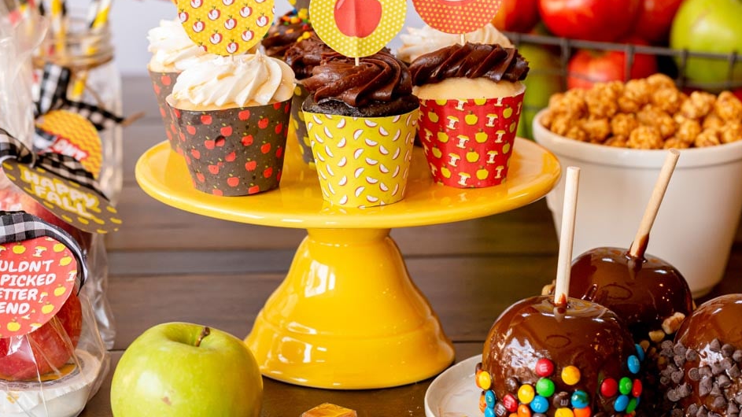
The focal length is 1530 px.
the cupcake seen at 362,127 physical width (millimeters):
59
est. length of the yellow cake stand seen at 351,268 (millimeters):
230
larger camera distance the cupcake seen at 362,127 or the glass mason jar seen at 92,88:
glass mason jar
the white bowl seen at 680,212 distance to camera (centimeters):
94.8
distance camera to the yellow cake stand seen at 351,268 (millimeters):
885
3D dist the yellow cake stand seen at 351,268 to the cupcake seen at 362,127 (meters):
0.092
